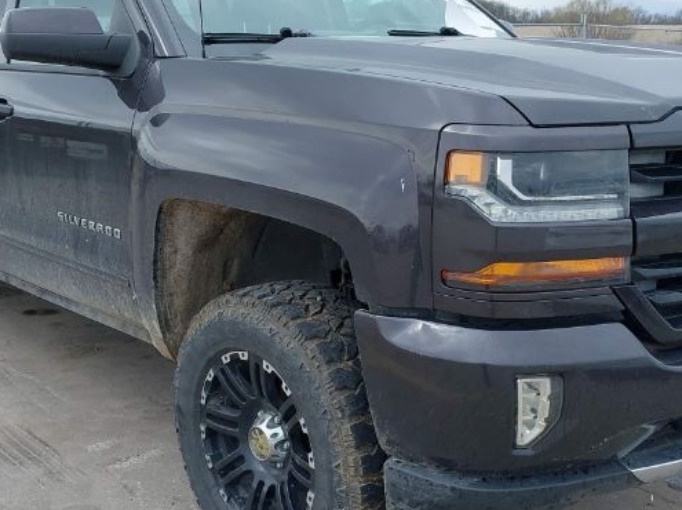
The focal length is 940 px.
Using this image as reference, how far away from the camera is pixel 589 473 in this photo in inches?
84.3

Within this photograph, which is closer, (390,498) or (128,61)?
(390,498)

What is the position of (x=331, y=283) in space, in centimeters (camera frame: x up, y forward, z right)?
(-8, 274, -3)

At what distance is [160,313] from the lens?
117 inches

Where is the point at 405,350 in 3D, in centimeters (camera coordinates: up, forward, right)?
(-21, 207, 14)

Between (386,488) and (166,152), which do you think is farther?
(166,152)

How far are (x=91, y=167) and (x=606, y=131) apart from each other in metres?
1.76

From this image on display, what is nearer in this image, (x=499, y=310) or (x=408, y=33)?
(x=499, y=310)

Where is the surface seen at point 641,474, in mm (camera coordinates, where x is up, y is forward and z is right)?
(-508, 2171, 695)

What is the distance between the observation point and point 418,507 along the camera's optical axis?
84.7 inches

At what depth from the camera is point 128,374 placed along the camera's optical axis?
429cm

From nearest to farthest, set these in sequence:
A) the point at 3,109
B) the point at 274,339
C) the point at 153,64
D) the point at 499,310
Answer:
the point at 499,310 → the point at 274,339 → the point at 153,64 → the point at 3,109

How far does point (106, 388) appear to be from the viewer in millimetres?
4117

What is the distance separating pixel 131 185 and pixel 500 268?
137 centimetres

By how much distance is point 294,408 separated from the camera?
250cm

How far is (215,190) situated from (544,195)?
98 cm

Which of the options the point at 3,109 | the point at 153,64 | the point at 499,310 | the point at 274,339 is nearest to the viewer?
the point at 499,310

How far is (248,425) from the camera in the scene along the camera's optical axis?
8.68 feet

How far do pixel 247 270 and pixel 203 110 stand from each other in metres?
0.57

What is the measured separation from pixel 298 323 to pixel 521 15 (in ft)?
61.5

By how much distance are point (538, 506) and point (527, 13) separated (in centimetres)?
2231

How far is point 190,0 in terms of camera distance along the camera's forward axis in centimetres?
307

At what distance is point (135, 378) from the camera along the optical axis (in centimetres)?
424
